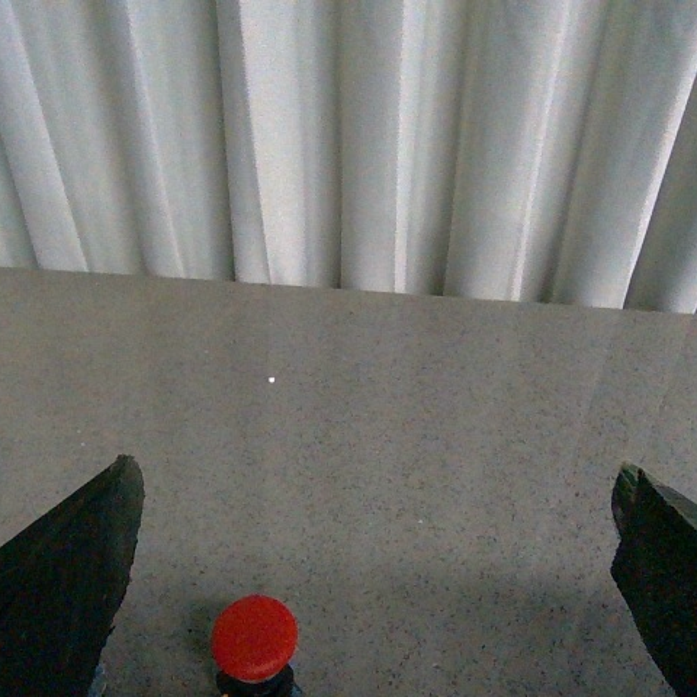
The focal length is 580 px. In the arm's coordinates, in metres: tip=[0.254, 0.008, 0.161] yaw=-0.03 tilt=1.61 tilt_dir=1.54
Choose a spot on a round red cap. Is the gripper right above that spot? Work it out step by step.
Round red cap: pixel (256, 636)
Where the gripper would land: below the image
Offset right in the image ≈ -0.034 m
Offset up in the image ≈ 0.086 m
Image right, in the arm's axes = (cos(yaw), sin(yaw)) = (cos(-0.03), sin(-0.03)) = (1.000, -0.030)
Image up, in the arm's axes = (-sin(yaw), cos(yaw)) = (0.030, 1.000)
Move = offset right · image right + offset up · image up = -0.034 · (1.000, -0.030) + 0.086 · (0.030, 1.000) = (-0.031, 0.087) m
Target = tip + move = (0.254, 0.008) + (-0.031, 0.087) = (0.223, 0.095) m
Distance to move = √((-0.031)² + 0.087²) = 0.092 m
Lined up (within 0.02 m)? 0.092 ≥ 0.02, so no
